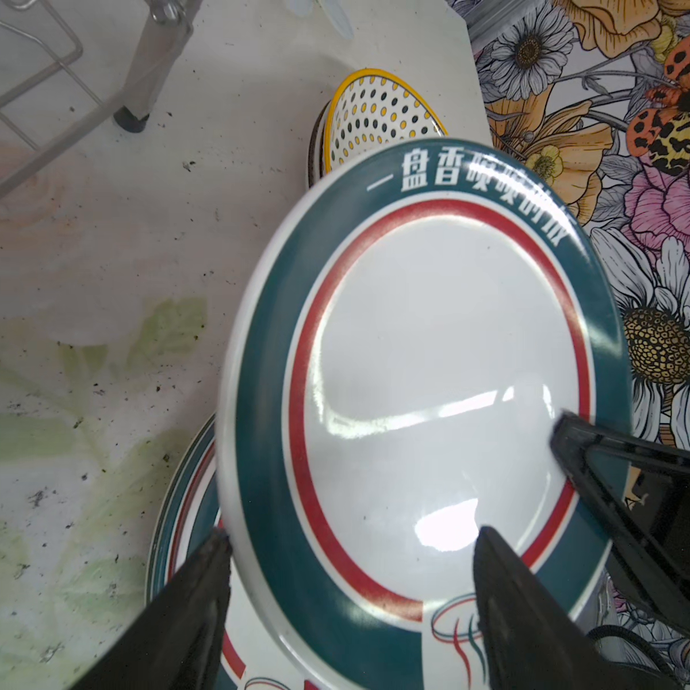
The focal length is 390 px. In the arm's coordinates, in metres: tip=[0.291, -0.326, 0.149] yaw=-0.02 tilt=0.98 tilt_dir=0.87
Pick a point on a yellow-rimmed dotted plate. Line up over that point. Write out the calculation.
Yellow-rimmed dotted plate: pixel (378, 113)
Going straight down, the gripper lands at: (310, 538)
Error right in the picture ~ 0.127 m
Error up in the picture ~ 0.265 m
Picture right, in the arm's axes = (cos(yaw), sin(yaw)) = (cos(-0.02), sin(-0.02)) = (1.000, -0.020)
Picture up, in the arm's axes = (-sin(yaw), cos(yaw)) = (0.020, 1.000)
Move = error right * picture right + error up * picture up = 0.127 * (1.000, -0.020) + 0.265 * (0.020, 1.000) = (0.132, 0.262) m
New position = tip + move = (0.291, -0.326) + (0.132, 0.262) = (0.423, -0.064) m
Length of the move = sqrt(0.132**2 + 0.262**2) = 0.293 m
Lined up already (within 0.02 m)? 0.293 >= 0.02, so no
